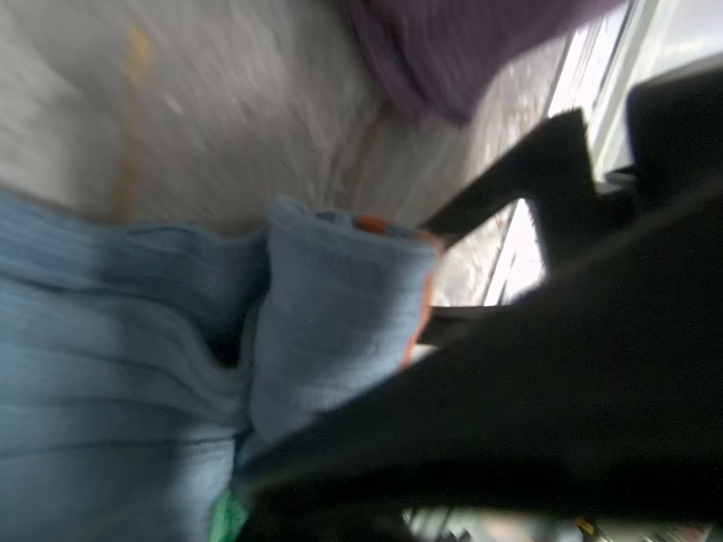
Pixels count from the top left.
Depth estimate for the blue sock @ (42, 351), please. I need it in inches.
1.8 in
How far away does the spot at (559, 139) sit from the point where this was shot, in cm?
7.7 cm
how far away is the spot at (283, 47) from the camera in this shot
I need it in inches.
2.5 in
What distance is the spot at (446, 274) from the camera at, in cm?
13.5 cm
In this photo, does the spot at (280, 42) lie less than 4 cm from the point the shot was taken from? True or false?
False
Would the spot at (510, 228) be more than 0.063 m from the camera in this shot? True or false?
True
